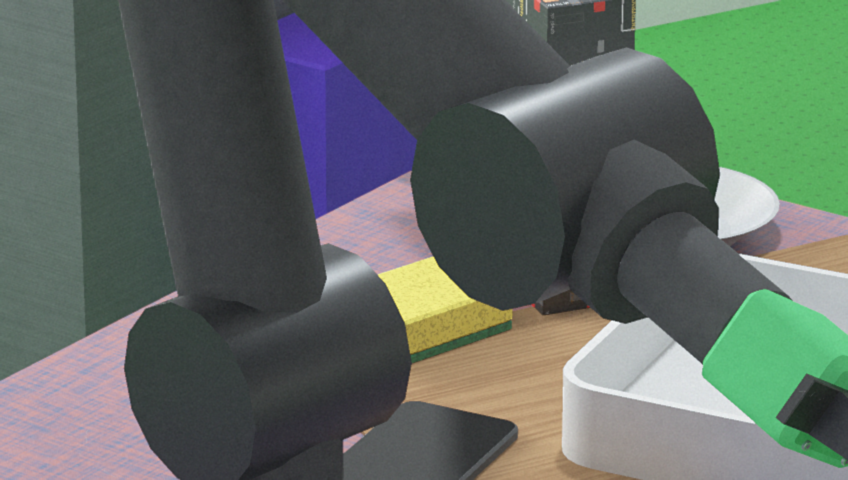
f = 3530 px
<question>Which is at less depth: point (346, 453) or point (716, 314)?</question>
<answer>point (716, 314)</answer>
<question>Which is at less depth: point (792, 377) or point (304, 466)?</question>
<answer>point (792, 377)</answer>
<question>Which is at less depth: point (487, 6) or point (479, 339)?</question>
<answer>point (487, 6)</answer>
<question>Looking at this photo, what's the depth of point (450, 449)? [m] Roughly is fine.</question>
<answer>2.0</answer>
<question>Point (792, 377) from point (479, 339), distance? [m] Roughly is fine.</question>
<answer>0.7</answer>
